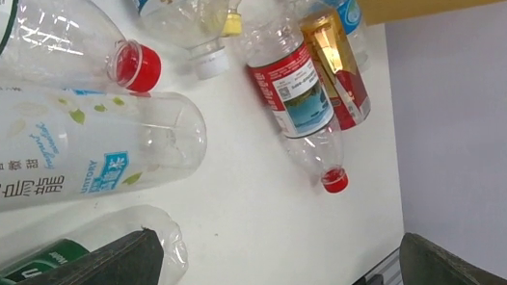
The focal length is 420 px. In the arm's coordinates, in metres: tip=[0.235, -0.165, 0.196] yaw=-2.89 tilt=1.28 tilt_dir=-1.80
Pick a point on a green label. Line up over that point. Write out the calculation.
Green label: at (66, 250)
Where the gripper would land: (25, 239)
Gap right in the image ≈ 0.002 m
Gap up in the image ≈ -0.007 m
Image right, in the arm's axes = (cos(yaw), sin(yaw)) = (cos(-2.89), sin(-2.89)) = (-0.969, -0.249)
Image up, in the arm's axes = (-sin(yaw), cos(yaw)) = (0.249, -0.969)
Move = gap right * image right + gap up * image up = 0.002 * (-0.969, -0.249) + (-0.007) * (0.249, -0.969) = (-0.004, 0.006) m
Goal = tip + move = (0.235, -0.165) + (-0.004, 0.006) = (0.231, -0.159) m
Length of the move = sqrt((-0.004)^2 + 0.006^2) = 0.007 m
Already lined up (within 0.02 m)? 0.007 < 0.02, so yes
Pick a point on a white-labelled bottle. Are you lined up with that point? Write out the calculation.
White-labelled bottle: at (276, 51)
Where the gripper would land: (25, 239)
Gap right in the image ≈ 0.190 m
Gap up in the image ≈ 0.185 m
Image right, in the arm's axes = (cos(yaw), sin(yaw)) = (cos(-2.89), sin(-2.89)) = (-0.969, -0.249)
Image up, in the arm's axes = (-sin(yaw), cos(yaw)) = (0.249, -0.969)
Move = gap right * image right + gap up * image up = 0.190 * (-0.969, -0.249) + 0.185 * (0.249, -0.969) = (-0.138, -0.227) m
Goal = tip + move = (0.235, -0.165) + (-0.138, -0.227) = (0.097, -0.392) m
Length of the move = sqrt((-0.138)^2 + (-0.227)^2) = 0.266 m
Lined up (within 0.02 m)? 0.266 >= 0.02, so no
